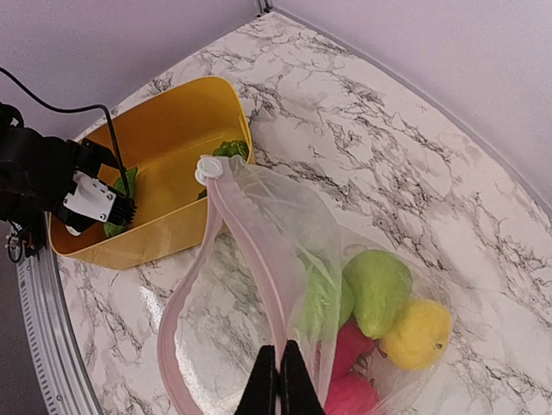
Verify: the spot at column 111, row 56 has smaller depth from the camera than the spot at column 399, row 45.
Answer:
No
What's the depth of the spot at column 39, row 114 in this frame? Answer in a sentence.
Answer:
Seen from the camera, the spot at column 39, row 114 lies at a depth of 563 mm.
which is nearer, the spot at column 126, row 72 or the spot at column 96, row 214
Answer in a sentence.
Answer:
Between the spot at column 126, row 72 and the spot at column 96, row 214, the one that comes first in depth is the spot at column 96, row 214.
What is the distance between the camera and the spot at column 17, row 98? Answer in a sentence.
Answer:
The spot at column 17, row 98 appears at a camera distance of 496 mm.
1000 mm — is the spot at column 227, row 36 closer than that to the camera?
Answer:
Yes
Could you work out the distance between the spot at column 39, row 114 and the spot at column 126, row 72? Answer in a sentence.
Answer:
The spot at column 39, row 114 and the spot at column 126, row 72 are 253 mm apart.
